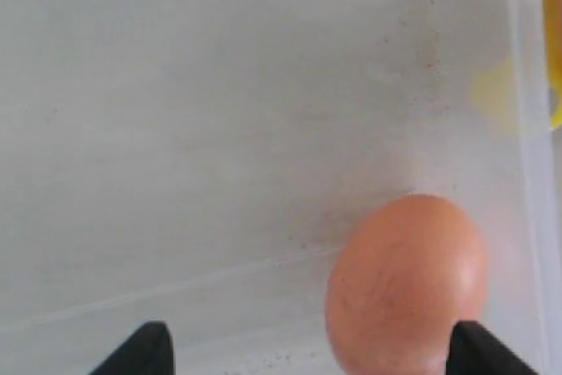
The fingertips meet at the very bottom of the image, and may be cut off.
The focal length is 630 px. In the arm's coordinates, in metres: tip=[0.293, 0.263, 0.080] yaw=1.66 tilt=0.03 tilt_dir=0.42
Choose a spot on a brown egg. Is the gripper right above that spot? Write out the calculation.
Brown egg: at (410, 273)
Going straight down, the gripper lands at: (309, 205)
Error right in the image: about 0.026 m
Error up in the image: about -0.001 m
Image right, in the arm's axes = (cos(yaw), sin(yaw)) = (cos(1.66), sin(1.66)) = (-0.089, 0.996)
Image up, in the arm's axes = (-sin(yaw), cos(yaw)) = (-0.996, -0.089)
Move = error right * image right + error up * image up = 0.026 * (-0.089, 0.996) + (-0.001) * (-0.996, -0.089) = (-0.001, 0.026) m
Goal = tip + move = (0.293, 0.263) + (-0.001, 0.026) = (0.292, 0.289) m
Distance to move = sqrt((-0.001)^2 + 0.026^2) = 0.026 m
Lined up (within 0.02 m)? 0.026 >= 0.02, so no
